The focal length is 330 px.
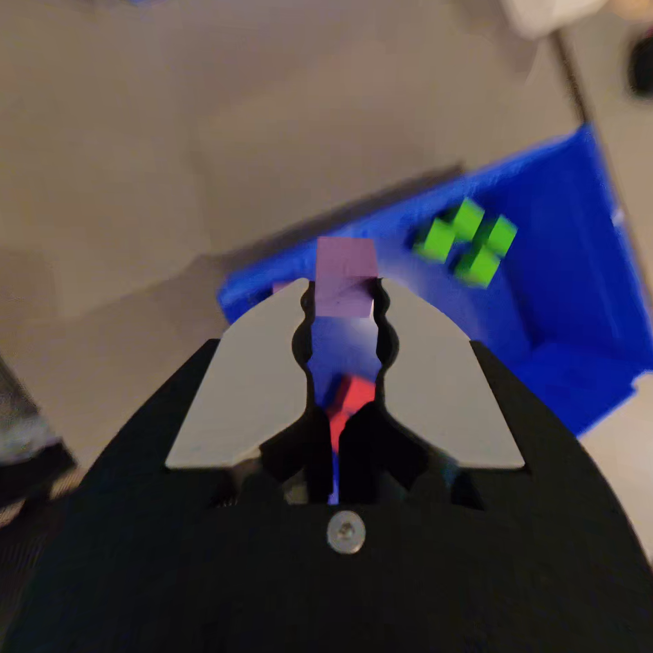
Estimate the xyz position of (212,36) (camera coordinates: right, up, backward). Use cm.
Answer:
(-8.9, 23.1, -25.2)

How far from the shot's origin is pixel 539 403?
7.5 centimetres

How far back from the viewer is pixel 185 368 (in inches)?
3.46

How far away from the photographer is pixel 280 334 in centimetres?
9.8

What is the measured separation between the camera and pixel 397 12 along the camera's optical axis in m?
0.283

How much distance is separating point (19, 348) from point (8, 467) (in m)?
0.302

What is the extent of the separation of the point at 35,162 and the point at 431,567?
0.322 meters

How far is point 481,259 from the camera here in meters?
0.294

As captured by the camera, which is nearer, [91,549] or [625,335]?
[91,549]

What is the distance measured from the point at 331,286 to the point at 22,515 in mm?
314

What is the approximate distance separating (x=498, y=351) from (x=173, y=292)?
0.313 m

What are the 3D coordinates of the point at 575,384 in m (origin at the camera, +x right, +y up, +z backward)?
(0.223, -0.050, -0.283)

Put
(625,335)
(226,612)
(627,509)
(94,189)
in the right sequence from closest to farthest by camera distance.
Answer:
(226,612)
(94,189)
(625,335)
(627,509)

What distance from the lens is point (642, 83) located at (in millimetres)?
344

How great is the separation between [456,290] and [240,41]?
0.941 feet

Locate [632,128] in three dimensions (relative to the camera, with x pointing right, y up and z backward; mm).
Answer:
(371, 241, -360)

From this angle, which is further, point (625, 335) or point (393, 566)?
point (625, 335)

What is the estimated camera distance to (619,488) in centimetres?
40.1

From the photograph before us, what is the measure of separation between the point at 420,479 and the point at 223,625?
3.6 centimetres

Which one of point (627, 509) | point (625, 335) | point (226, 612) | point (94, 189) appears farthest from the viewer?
point (627, 509)

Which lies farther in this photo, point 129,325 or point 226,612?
point 129,325

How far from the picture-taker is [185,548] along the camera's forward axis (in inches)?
2.03

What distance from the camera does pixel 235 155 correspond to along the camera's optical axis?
0.264 metres
